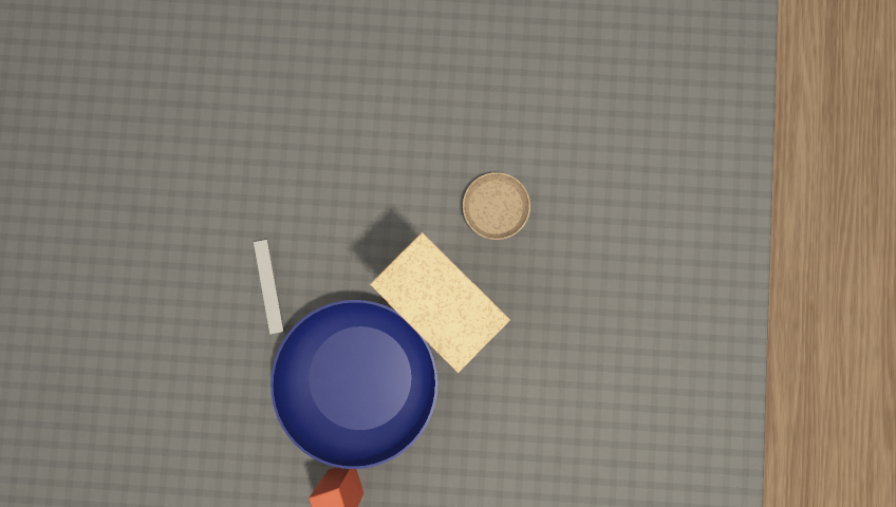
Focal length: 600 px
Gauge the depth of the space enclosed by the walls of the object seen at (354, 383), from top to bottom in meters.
0.037 m
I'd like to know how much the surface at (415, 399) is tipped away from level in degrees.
34°
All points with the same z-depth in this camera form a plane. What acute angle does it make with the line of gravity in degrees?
86°
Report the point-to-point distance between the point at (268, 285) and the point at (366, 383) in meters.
0.139 m
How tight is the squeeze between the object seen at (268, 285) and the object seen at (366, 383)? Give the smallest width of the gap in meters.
0.023 m
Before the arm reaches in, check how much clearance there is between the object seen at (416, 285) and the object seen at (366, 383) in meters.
0.008 m
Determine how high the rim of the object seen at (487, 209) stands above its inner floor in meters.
0.009 m
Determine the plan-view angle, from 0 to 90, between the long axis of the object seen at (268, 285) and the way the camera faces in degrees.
7°
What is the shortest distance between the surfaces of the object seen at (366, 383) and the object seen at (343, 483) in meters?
0.005 m
